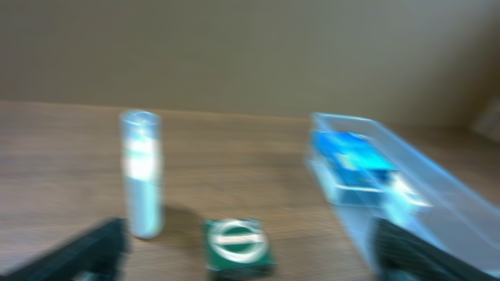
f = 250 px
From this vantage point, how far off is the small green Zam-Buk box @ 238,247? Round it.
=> 27 cm.
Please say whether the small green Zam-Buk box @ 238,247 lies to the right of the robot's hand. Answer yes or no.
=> No.
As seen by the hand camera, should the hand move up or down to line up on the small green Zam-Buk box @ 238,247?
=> Down.
